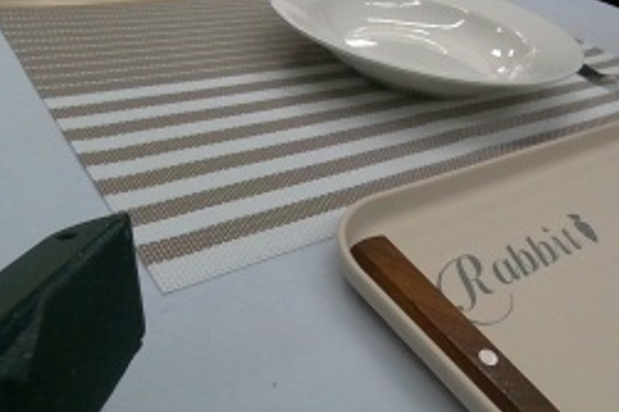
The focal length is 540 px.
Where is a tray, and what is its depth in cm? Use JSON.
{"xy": [541, 233], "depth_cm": 23.9}
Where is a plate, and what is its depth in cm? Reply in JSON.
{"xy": [425, 33], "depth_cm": 42.0}
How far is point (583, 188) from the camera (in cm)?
27.7
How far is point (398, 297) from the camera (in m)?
0.18
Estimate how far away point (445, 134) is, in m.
0.31
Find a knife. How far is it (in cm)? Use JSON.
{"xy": [388, 267], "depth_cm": 18.5}
